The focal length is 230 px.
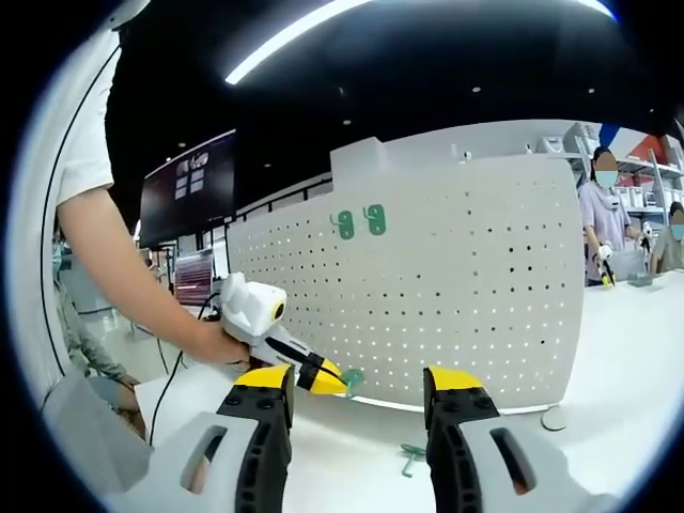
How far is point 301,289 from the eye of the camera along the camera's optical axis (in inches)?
15.93

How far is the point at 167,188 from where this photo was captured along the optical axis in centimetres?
65.9

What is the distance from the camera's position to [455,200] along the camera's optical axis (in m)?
0.265

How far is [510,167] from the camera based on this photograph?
223 mm

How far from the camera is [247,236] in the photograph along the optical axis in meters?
0.478

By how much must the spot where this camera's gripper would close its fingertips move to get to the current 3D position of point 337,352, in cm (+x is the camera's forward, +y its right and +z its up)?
(25.2, -4.2, -10.5)

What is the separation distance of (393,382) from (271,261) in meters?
0.324

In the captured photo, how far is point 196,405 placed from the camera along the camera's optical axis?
0.310 metres

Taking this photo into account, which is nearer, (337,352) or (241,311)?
(241,311)

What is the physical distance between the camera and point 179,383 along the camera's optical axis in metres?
0.380

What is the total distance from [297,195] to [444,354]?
13.700ft

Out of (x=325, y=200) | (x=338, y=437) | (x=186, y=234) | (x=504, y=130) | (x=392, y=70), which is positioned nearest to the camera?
(x=338, y=437)

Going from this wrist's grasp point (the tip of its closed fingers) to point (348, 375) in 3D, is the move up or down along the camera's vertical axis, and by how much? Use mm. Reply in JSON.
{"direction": "down", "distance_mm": 87}

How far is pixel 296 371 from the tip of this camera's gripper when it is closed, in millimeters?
160

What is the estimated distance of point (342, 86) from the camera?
1876 mm

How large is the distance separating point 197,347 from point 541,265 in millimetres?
454

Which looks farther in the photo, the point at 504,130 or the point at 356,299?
the point at 504,130

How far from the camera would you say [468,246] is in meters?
0.263

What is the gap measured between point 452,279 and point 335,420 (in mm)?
293

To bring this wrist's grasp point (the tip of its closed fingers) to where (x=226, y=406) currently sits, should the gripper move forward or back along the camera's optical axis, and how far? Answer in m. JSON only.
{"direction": "back", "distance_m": 0.069}

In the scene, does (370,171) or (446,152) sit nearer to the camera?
(446,152)

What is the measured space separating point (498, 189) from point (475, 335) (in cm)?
19.4

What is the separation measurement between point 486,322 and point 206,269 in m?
0.870

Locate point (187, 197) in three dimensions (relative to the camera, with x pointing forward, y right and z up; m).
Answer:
(0.652, -0.623, 0.243)

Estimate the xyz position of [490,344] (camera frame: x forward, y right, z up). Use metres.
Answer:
(0.255, 0.185, -0.113)

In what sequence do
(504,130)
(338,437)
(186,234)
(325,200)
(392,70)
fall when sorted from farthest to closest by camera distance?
(504,130)
(392,70)
(186,234)
(325,200)
(338,437)

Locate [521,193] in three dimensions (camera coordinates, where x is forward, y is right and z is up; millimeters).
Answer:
(221, 211, 86)
